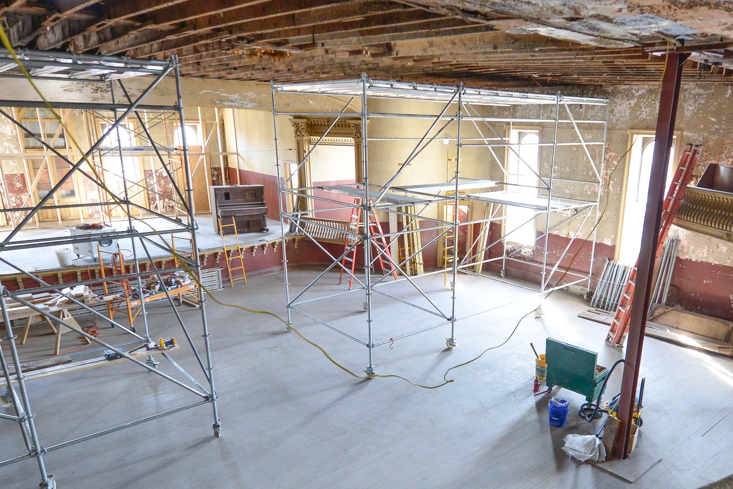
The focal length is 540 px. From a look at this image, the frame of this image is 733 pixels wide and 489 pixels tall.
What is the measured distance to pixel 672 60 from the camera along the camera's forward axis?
15.5ft

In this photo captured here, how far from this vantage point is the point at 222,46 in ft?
23.2

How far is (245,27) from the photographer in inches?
224

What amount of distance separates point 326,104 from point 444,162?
3.23 metres

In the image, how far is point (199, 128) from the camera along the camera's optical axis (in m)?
18.5

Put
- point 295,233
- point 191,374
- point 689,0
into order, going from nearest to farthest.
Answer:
point 689,0 < point 191,374 < point 295,233

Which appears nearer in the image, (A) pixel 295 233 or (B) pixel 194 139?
(A) pixel 295 233

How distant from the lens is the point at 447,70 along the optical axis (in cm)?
844

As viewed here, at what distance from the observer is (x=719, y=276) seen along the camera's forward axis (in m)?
9.46

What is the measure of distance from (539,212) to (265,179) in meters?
8.75

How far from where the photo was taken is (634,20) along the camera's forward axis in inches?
135

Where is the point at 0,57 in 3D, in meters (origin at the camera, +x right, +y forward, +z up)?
(-3.36, 5.89, 1.71)

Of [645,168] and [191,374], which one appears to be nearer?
[191,374]

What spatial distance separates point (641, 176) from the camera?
10.9 metres

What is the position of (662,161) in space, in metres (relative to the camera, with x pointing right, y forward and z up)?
(3.14, 5.34, 0.87)

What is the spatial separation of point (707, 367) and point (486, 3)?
7.97 metres

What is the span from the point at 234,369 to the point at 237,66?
15.9 ft

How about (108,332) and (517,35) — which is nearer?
(517,35)

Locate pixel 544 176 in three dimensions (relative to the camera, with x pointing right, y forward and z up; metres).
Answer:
(4.34, 12.55, 1.59)

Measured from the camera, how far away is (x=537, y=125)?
1266cm

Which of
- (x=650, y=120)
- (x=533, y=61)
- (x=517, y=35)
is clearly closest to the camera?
(x=517, y=35)

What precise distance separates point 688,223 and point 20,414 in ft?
31.7

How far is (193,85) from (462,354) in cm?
701
